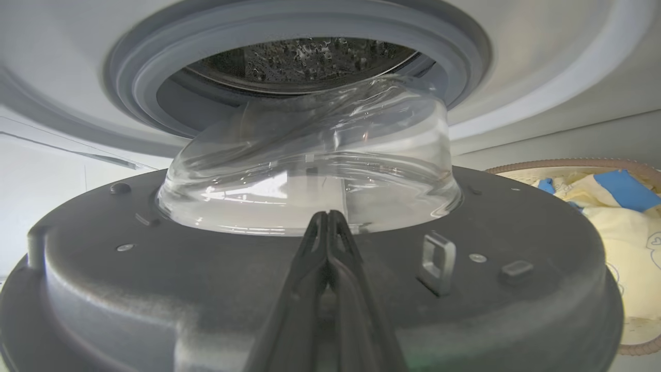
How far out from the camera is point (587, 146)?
327mm

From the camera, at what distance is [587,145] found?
326 mm

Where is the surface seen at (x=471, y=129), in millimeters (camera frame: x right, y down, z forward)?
(196, -76, 349)

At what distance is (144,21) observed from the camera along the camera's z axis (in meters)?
0.114

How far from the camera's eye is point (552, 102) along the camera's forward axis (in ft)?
0.760

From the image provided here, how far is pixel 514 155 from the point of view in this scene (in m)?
0.439

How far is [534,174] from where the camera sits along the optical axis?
0.373 metres

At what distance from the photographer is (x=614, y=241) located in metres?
0.294

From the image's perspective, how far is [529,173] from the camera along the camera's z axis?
379 millimetres

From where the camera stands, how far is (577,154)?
1.122 feet
